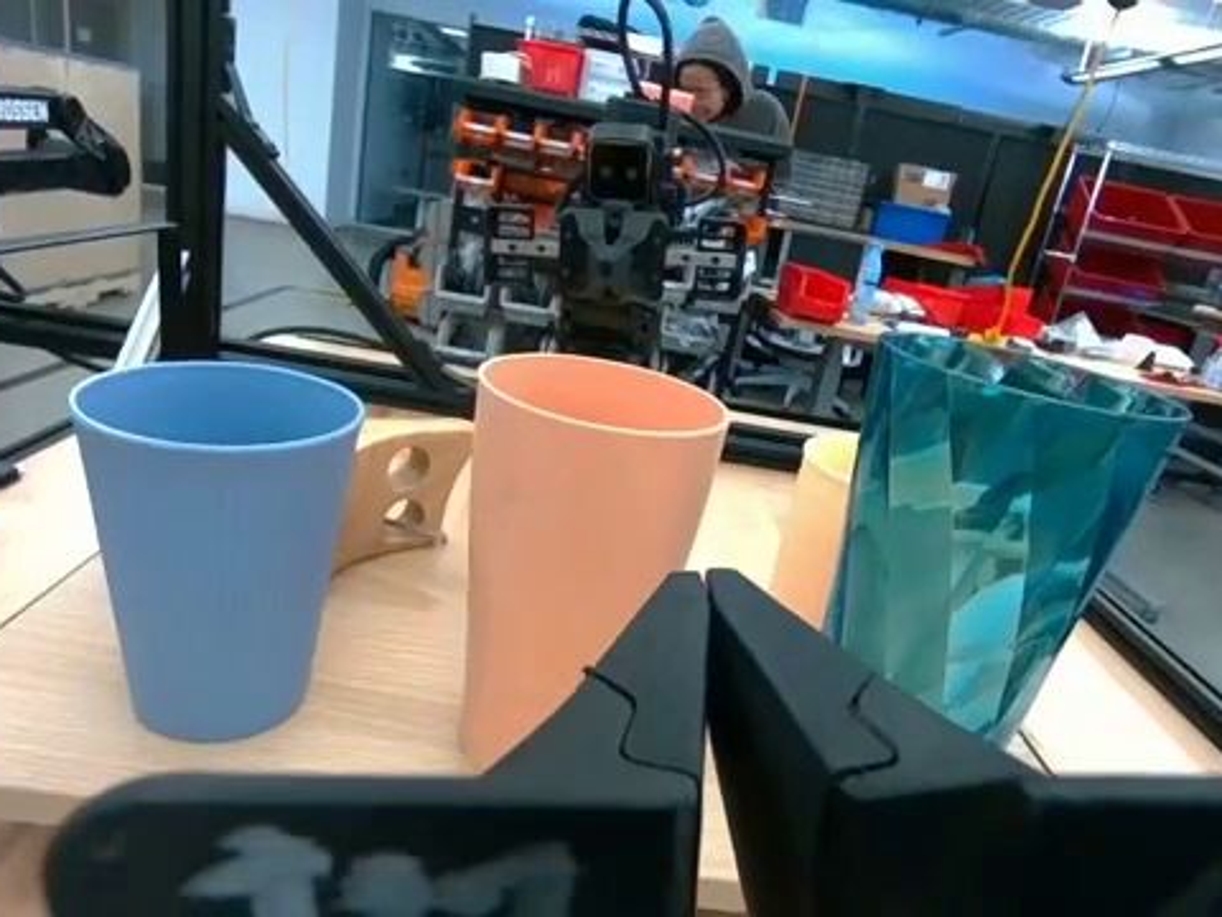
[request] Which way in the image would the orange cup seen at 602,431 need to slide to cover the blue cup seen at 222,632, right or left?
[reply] Left
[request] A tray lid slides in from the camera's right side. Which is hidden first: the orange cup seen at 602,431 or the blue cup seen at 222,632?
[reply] The orange cup
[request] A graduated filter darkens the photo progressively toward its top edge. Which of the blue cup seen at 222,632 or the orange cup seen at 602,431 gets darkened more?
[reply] The orange cup
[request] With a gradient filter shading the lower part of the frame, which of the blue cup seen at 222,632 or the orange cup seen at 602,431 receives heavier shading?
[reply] The blue cup
